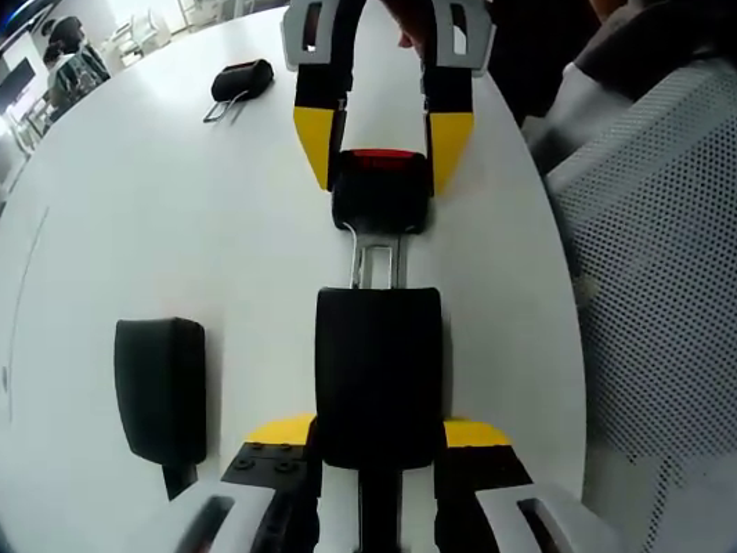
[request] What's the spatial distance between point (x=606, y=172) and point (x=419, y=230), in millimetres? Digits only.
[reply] 135
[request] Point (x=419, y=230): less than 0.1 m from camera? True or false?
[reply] false
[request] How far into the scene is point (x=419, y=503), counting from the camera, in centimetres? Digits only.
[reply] 10.4
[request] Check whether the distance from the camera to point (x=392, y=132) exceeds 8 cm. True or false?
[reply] true
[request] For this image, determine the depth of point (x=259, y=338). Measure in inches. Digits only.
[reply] 5.3
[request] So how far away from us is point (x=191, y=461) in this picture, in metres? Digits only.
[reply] 0.102
